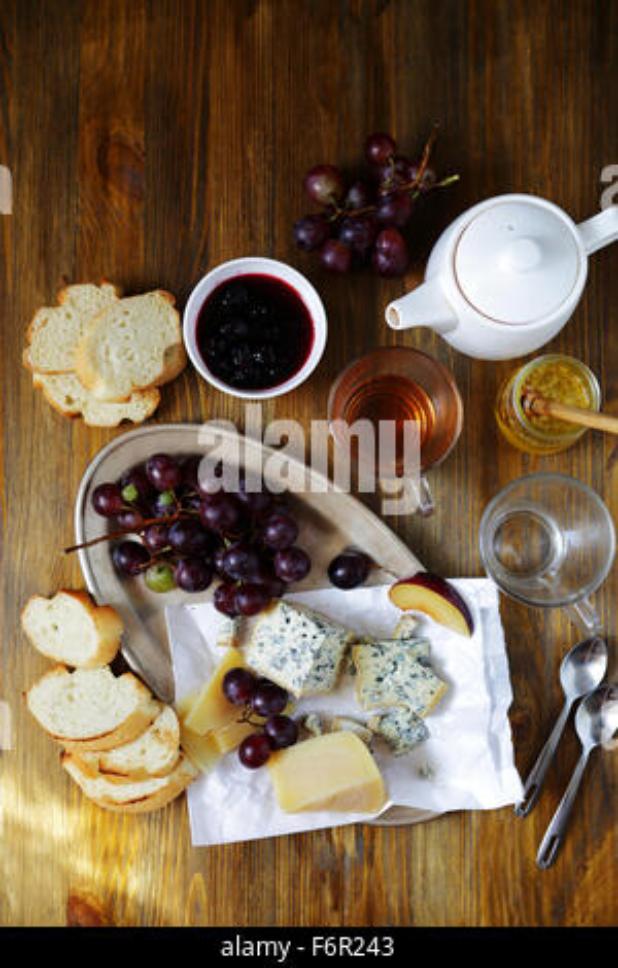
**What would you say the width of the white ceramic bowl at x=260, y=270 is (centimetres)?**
9.7 centimetres

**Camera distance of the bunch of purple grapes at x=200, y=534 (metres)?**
0.897 metres

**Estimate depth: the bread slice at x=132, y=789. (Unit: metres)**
0.918 metres

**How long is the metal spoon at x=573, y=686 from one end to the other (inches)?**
5.5 inches

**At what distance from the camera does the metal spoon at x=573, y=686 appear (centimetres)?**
92.7 centimetres

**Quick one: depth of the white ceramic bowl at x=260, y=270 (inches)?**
34.9 inches

